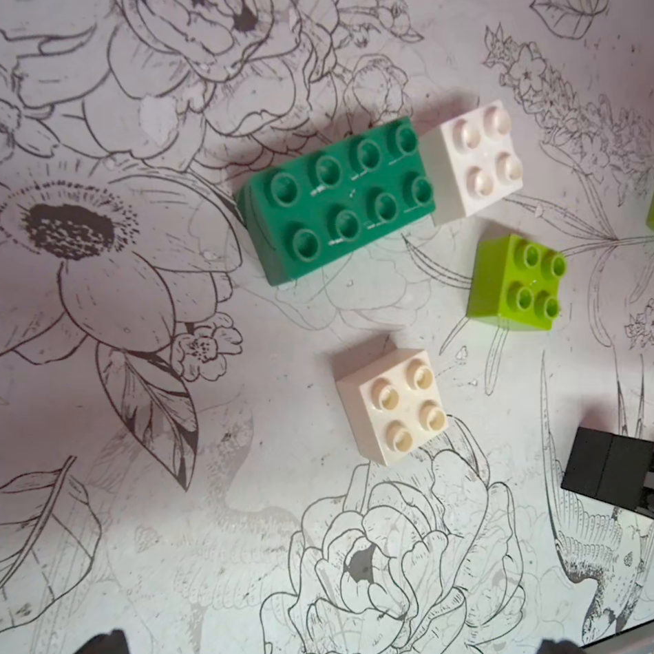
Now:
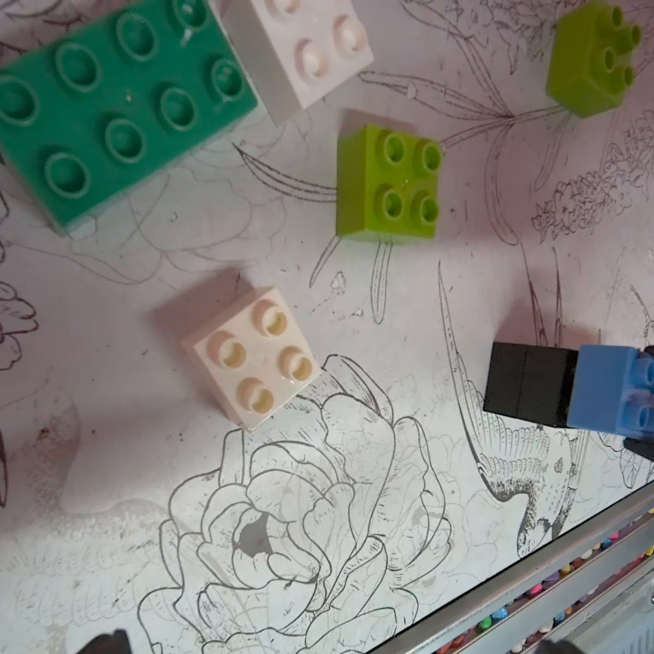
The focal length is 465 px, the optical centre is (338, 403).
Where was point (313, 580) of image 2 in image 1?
[402, 617]
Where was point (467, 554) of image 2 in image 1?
[536, 627]
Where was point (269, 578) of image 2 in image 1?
[366, 606]
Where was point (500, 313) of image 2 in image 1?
[587, 403]
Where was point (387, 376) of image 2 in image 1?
[489, 442]
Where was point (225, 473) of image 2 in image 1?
[349, 500]
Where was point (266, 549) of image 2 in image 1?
[368, 578]
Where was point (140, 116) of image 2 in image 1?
[357, 209]
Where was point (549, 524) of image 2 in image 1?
[613, 616]
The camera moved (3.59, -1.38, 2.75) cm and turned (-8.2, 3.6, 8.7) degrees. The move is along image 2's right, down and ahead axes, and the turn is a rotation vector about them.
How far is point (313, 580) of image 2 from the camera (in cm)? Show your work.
Match in image 1: (402, 617)
Lens distortion: small, but non-square pixels can throw off triangulation
Estimated depth ~ 19.1 cm
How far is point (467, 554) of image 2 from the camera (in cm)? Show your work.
Match in image 1: (536, 627)
Lens distortion: small, but non-square pixels can throw off triangulation
Estimated depth ~ 23.7 cm
